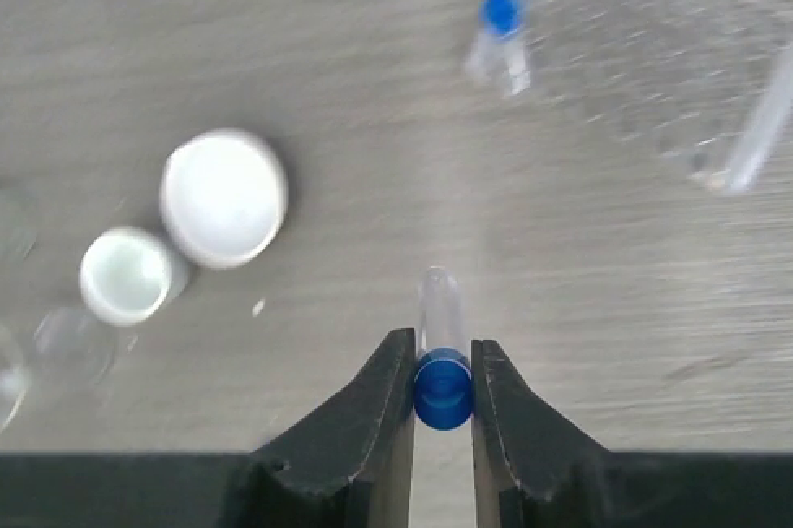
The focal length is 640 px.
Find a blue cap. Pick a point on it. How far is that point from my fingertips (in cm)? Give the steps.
Where the fingertips would meet: at (442, 357), depth ≈ 14.9 cm
Blue cap: at (504, 8), depth ≈ 22.4 cm
Ahead = object depth - fingertip depth = 22.4 - 14.9 = 7.5 cm
Right of the fingertips ≈ 2.1 cm
Down from the fingertips ≈ -11.4 cm
Total distance = √(ahead² + right² + down²) = √(7.5² + 2.1² + (-11.4)²) = 13.8 cm
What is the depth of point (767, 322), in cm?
30.6
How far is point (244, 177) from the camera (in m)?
0.321
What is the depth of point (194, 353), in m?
0.352
